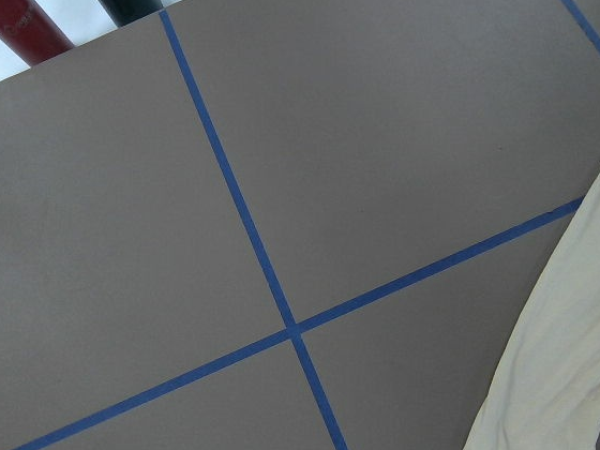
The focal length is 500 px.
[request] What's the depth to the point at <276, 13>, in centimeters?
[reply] 56.3cm
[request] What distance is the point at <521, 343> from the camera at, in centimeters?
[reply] 43.6cm
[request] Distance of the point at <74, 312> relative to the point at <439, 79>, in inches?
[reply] 17.4in
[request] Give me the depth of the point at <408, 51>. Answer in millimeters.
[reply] 532mm
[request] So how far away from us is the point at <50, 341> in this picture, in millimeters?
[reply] 491mm
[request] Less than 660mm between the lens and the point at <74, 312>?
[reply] yes
